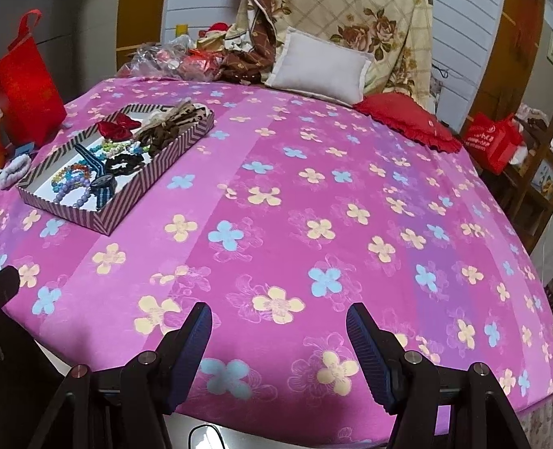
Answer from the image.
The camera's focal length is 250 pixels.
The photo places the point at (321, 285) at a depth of 246 mm.
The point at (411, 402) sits 48 mm from the camera.
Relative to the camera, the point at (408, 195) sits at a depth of 417 mm.
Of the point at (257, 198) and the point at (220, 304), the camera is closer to the point at (220, 304).
